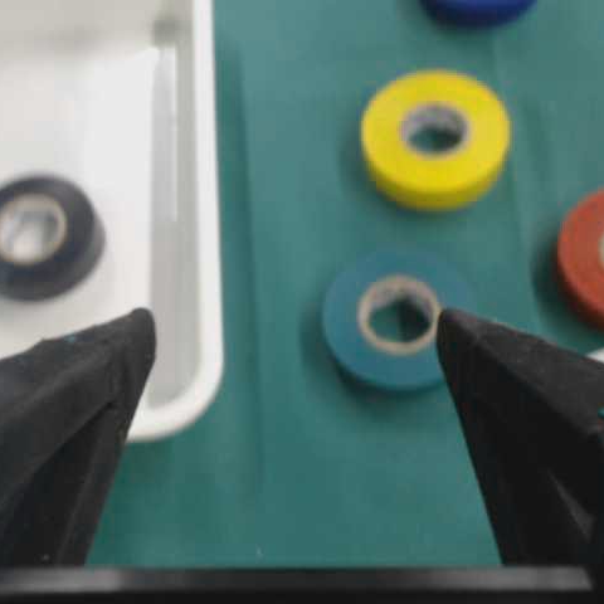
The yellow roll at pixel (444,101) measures 7.4 cm across.
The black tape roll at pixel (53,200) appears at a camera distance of 40.3 cm.
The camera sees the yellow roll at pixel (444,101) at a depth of 41.7 cm.
